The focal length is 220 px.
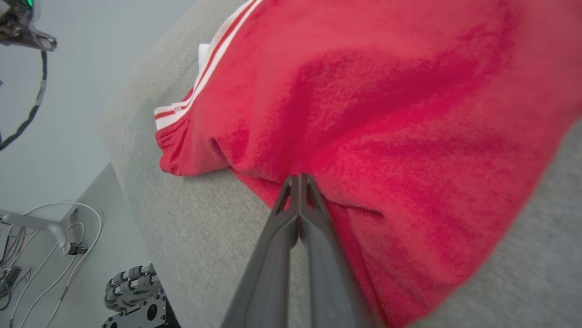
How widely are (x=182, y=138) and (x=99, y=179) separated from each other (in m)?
1.122

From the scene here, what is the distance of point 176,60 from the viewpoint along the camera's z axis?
0.267m

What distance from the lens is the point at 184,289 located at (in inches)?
4.86

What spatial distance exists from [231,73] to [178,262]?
12.3 cm

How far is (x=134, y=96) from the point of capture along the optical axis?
11.11 inches

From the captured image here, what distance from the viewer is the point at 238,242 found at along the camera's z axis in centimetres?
11.8

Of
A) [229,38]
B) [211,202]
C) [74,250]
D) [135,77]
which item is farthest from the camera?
[74,250]

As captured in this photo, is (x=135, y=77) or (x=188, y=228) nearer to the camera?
(x=188, y=228)

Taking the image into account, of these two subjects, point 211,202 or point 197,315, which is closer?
point 197,315

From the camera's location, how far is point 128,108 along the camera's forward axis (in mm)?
275

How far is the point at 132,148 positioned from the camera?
0.743ft

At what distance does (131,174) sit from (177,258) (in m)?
0.117

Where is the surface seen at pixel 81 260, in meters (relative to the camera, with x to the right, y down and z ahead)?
(-0.733, 0.335, 0.757)

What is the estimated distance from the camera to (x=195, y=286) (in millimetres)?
120

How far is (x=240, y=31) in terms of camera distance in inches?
6.26

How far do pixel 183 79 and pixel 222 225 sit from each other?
178 millimetres

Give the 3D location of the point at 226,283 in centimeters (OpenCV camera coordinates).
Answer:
(-3.2, 5.9, 11.2)

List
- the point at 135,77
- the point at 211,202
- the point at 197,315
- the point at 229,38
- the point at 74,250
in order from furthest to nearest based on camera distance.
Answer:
the point at 74,250
the point at 135,77
the point at 229,38
the point at 211,202
the point at 197,315

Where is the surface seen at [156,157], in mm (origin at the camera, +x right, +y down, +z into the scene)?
(-118, -6, 195)

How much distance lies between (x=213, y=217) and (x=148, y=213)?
0.229 feet

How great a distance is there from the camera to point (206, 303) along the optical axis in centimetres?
11.3

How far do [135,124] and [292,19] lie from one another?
0.208m
